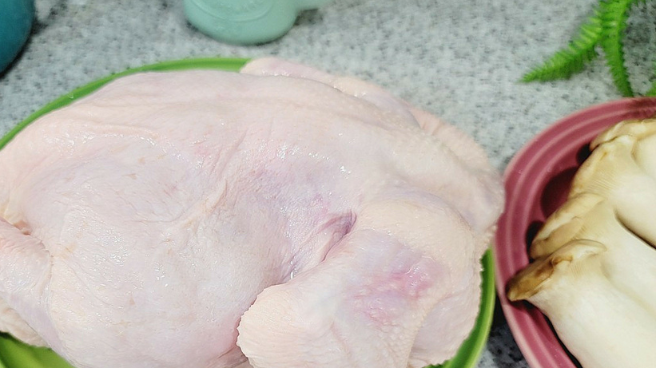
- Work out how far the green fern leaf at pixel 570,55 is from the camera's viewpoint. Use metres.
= 0.469
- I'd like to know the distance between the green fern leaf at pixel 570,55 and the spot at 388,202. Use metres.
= 0.247
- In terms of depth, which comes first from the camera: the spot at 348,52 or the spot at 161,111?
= spot at 161,111
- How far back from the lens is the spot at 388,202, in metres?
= 0.301
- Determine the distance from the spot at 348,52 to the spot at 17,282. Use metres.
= 0.315
